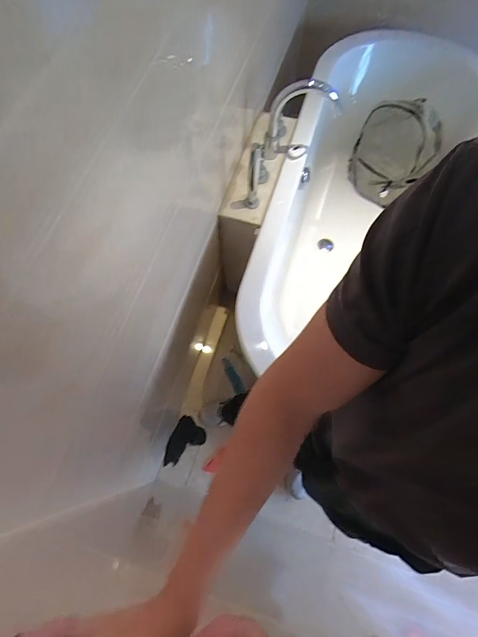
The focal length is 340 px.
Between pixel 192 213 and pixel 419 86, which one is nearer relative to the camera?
pixel 192 213

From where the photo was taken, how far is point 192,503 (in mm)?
1254

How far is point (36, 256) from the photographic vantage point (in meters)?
0.62

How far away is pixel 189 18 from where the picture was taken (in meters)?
0.73

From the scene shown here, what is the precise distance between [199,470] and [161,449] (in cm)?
16.6

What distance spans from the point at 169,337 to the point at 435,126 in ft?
4.25

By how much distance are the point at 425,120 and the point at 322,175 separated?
0.44m

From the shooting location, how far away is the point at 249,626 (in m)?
0.28

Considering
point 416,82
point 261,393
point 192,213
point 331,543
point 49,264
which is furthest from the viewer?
point 416,82

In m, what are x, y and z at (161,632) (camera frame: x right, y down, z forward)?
(-0.066, 0.270, 0.294)

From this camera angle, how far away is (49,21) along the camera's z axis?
63.7cm

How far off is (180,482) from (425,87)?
5.821 feet

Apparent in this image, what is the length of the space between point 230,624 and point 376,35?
1646 millimetres

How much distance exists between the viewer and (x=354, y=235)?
4.945ft

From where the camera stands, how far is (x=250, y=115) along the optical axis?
1.23 meters

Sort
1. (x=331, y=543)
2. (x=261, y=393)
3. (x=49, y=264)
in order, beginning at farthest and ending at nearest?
1. (x=331, y=543)
2. (x=49, y=264)
3. (x=261, y=393)

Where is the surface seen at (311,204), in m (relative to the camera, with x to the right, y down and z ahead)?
(0.302, -0.472, 1.418)

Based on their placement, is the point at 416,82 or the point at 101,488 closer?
the point at 101,488

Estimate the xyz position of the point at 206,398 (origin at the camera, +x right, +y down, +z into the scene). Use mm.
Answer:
(-132, 321, 1376)

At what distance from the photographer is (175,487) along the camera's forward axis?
128.6 centimetres

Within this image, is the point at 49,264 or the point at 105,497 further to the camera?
the point at 105,497

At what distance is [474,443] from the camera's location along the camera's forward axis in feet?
1.32

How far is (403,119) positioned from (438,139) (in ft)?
0.58
